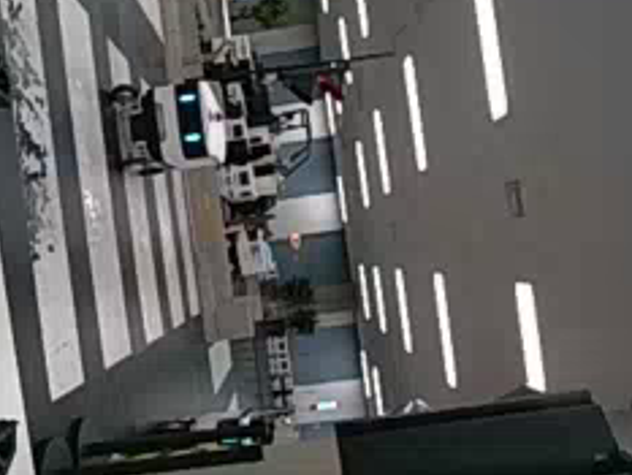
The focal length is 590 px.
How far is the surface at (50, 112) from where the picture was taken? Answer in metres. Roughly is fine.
2.9
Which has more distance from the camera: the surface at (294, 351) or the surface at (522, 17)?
surface at (294, 351)
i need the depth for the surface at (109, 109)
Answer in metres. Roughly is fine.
3.9
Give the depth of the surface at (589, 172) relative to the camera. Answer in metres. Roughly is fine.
3.3
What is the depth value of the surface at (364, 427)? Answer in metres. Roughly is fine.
1.7
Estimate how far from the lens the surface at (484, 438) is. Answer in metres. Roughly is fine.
1.7
